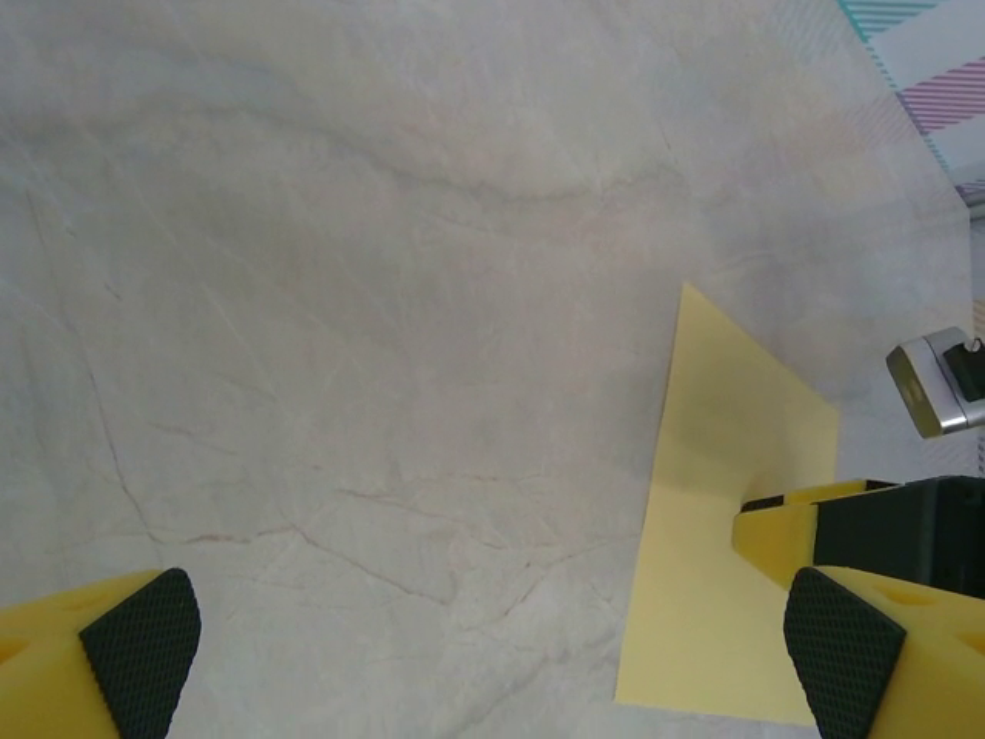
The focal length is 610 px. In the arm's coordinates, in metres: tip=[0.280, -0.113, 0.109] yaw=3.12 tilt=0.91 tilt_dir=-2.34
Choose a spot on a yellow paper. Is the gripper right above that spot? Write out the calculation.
Yellow paper: at (747, 431)
Spot straight below the gripper: (260, 546)
Gap right in the image ~ 0.264 m
Gap up in the image ~ 0.039 m
Image right, in the arm's axes = (cos(yaw), sin(yaw)) = (cos(3.12), sin(3.12)) = (-1.000, 0.022)
Image up, in the arm's axes = (-sin(yaw), cos(yaw)) = (-0.022, -1.000)
Move = gap right * image right + gap up * image up = 0.264 * (-1.000, 0.022) + 0.039 * (-0.022, -1.000) = (-0.265, -0.033) m
New position = tip + move = (0.280, -0.113) + (-0.265, -0.033) = (0.015, -0.146) m
Length of the move = sqrt((-0.265)**2 + (-0.033)**2) = 0.267 m
Lined up (within 0.02 m)? 0.267 >= 0.02, so no
